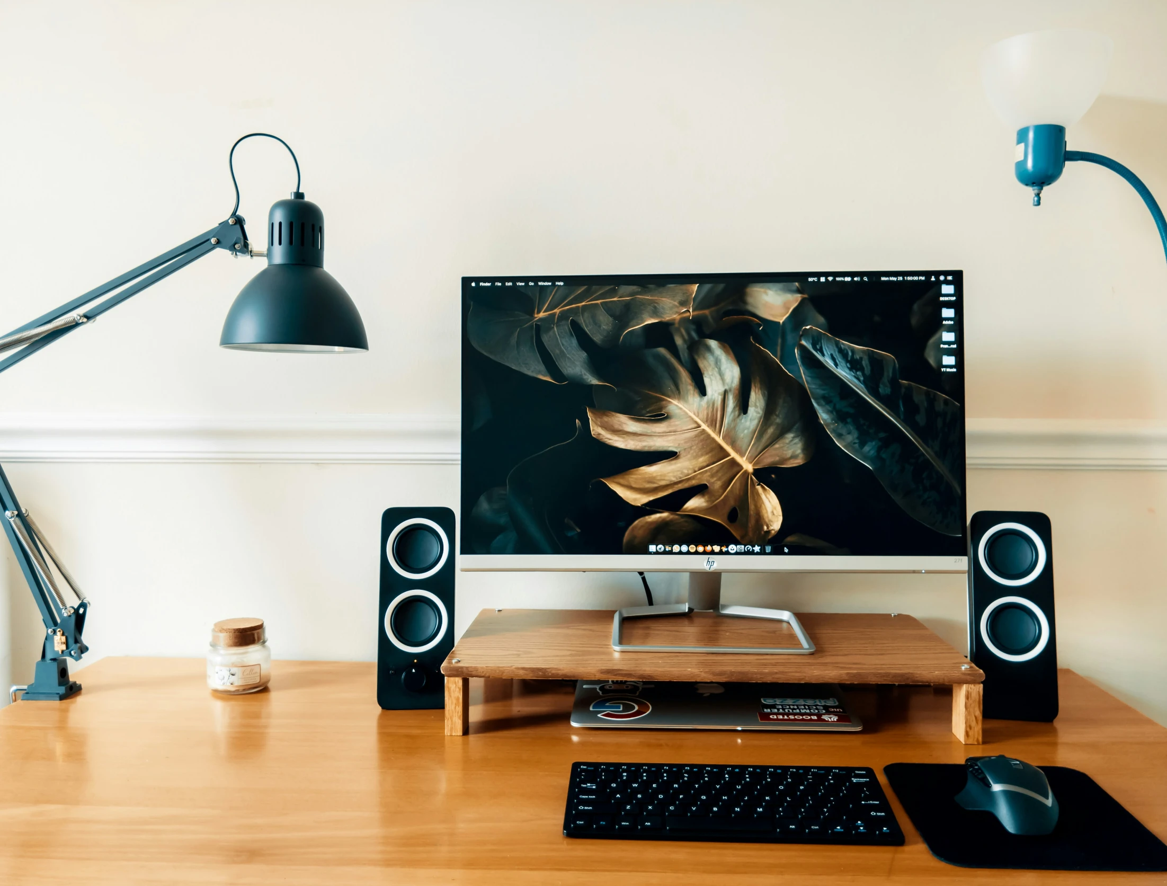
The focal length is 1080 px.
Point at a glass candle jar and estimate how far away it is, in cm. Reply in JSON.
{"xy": [238, 656], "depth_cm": 118.2}
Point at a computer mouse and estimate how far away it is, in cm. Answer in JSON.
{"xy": [1009, 794], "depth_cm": 88.7}
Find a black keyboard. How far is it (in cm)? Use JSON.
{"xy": [729, 803], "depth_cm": 91.0}
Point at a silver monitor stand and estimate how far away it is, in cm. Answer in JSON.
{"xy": [710, 602], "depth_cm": 123.2}
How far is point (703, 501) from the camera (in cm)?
116.4
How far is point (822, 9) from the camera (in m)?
1.273
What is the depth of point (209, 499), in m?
1.335
